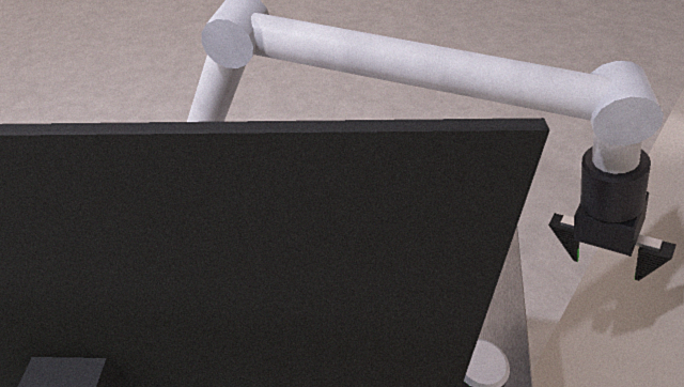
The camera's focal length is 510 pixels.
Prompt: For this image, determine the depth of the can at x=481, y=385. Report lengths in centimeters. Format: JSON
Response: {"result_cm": 49.8}

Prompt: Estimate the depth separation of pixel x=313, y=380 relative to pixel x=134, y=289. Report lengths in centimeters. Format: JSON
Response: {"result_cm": 8.3}

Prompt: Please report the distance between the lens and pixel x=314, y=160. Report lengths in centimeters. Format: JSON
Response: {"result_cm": 22.4}

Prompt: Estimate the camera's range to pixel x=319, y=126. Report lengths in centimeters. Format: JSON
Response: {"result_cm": 21.3}

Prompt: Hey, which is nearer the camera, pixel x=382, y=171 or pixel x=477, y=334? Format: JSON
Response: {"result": "pixel x=382, y=171"}

